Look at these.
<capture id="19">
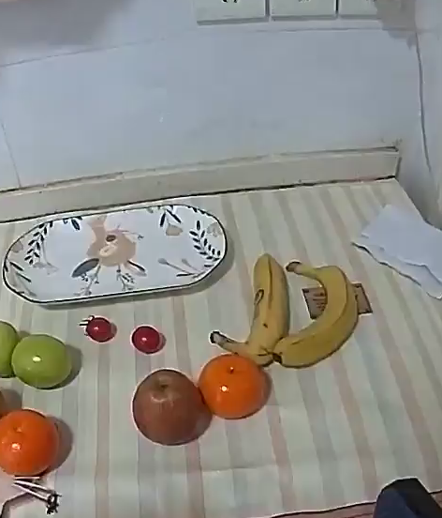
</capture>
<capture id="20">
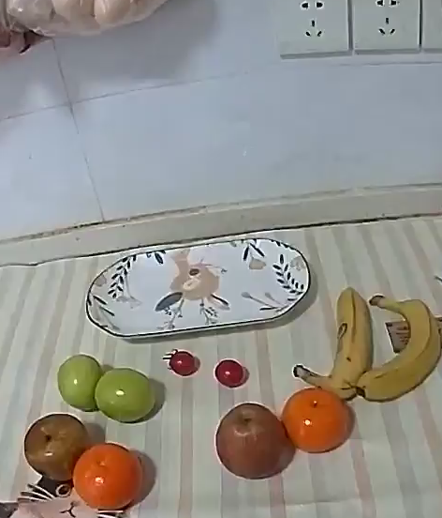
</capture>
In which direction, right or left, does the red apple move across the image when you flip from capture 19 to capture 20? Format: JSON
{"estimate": "right"}
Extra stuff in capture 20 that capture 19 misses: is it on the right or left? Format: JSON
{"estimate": "left"}
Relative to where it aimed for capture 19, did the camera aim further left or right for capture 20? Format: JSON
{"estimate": "left"}
